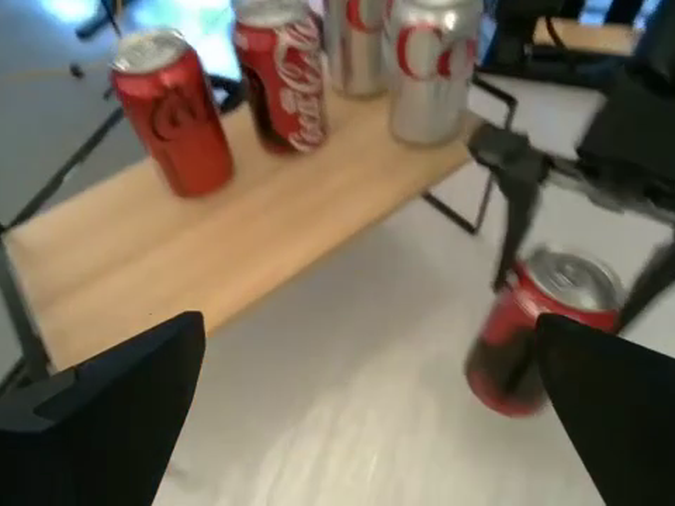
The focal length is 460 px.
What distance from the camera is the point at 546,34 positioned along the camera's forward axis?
683 mm

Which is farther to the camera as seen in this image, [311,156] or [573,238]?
[573,238]

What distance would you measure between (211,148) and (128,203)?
0.325ft

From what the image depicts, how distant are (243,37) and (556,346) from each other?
30.2cm

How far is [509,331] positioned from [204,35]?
259.5 centimetres

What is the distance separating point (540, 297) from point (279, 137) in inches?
9.25

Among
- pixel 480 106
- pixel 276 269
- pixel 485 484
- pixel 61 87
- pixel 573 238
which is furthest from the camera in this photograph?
pixel 61 87

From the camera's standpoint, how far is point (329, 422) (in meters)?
0.419

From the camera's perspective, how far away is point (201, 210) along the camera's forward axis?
376 mm

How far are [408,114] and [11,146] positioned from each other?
7.465ft

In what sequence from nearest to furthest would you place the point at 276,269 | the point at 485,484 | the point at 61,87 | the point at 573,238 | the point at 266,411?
the point at 276,269 → the point at 485,484 → the point at 266,411 → the point at 573,238 → the point at 61,87

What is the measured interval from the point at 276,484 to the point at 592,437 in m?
0.361

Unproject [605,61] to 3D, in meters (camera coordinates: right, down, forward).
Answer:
(0.379, -0.273, 0.666)

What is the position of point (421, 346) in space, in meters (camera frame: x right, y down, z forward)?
(0.082, 0.093, 0.457)

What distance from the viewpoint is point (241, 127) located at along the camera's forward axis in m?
0.435

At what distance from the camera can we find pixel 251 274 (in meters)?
0.337

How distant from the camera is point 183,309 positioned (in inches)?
12.72

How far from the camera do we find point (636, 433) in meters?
0.076

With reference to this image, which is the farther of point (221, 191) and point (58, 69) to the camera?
point (58, 69)

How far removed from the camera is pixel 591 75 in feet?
2.146

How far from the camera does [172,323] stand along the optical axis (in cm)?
9.8

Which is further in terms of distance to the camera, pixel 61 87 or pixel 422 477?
pixel 61 87

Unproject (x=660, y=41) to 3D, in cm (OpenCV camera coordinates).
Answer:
(17.3, -11.4, 25.4)
